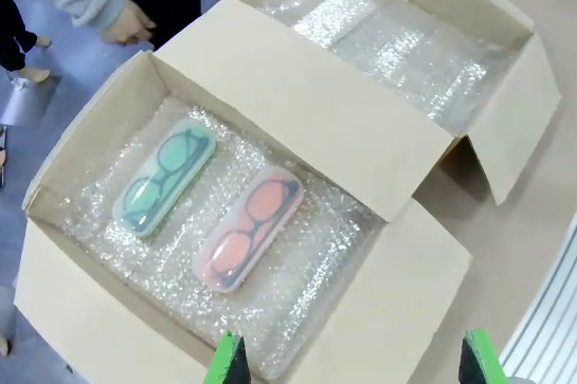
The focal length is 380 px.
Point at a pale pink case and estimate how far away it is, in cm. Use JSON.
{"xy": [236, 243], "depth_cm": 43.4}
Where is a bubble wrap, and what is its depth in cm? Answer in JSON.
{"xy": [288, 291], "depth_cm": 44.6}
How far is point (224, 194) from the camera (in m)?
0.463
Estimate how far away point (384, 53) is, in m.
0.512
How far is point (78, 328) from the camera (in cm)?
33.2
